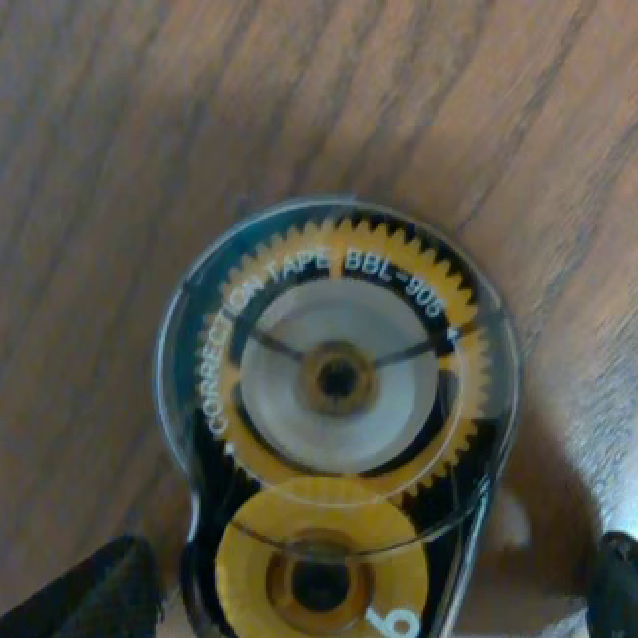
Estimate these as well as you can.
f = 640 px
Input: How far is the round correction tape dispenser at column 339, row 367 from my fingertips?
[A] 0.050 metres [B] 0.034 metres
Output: [B] 0.034 metres
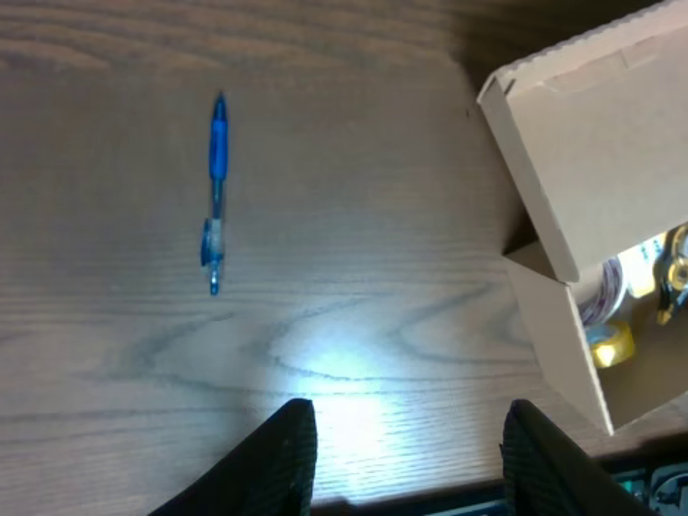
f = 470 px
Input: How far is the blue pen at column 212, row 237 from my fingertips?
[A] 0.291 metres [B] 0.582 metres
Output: [A] 0.291 metres
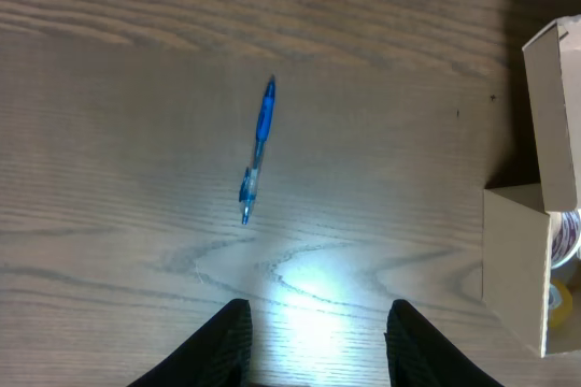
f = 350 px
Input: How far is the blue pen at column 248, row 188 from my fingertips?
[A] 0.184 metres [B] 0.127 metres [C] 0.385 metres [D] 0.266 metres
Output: [D] 0.266 metres
